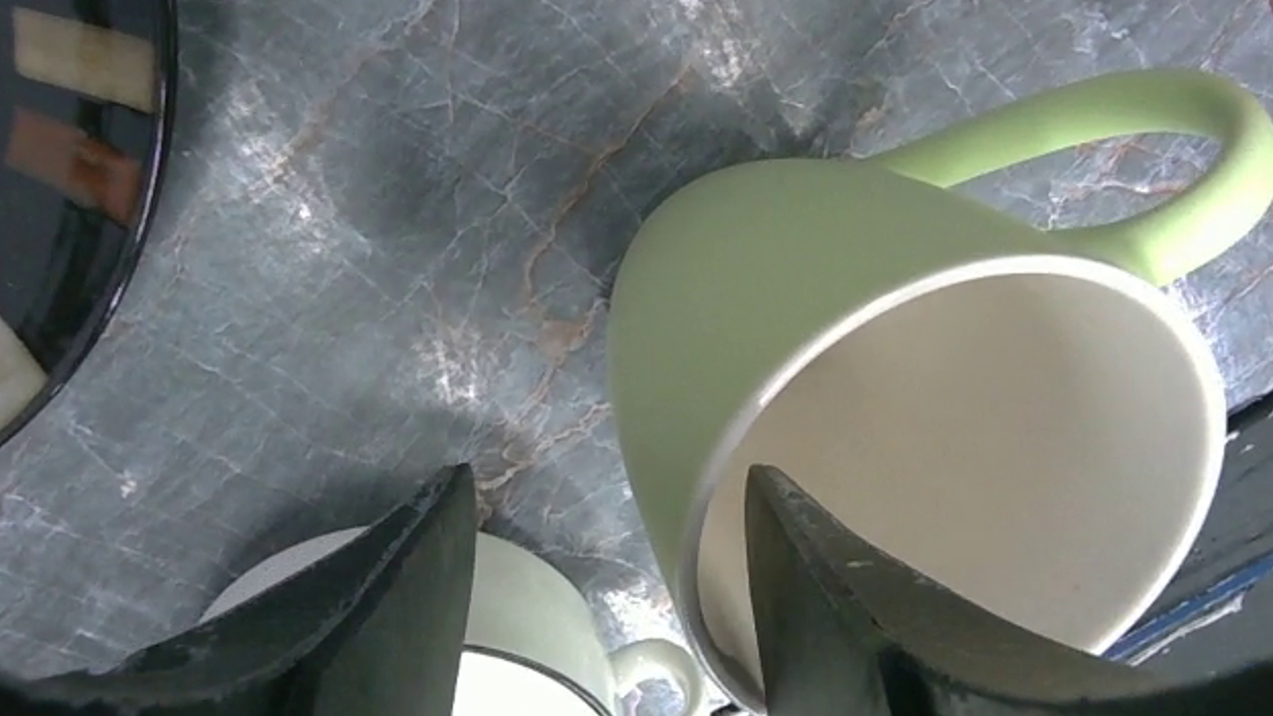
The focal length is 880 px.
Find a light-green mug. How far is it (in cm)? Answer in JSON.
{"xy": [806, 288], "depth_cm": 11.2}
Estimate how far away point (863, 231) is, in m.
0.119
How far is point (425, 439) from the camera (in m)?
0.213
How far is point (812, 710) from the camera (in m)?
0.102
